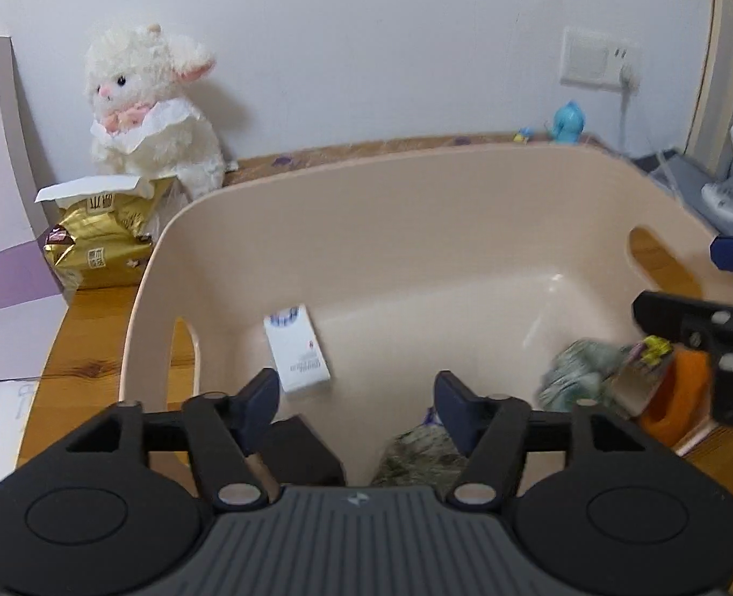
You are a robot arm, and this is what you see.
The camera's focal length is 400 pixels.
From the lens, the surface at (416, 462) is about 20.2 centimeters away.
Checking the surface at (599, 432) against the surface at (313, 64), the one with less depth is the surface at (599, 432).
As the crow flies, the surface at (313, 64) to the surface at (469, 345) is 38.4 centimeters.
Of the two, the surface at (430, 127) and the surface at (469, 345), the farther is the surface at (430, 127).
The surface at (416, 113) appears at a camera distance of 50.3 centimeters.
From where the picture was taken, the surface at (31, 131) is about 37.8 centimeters away.
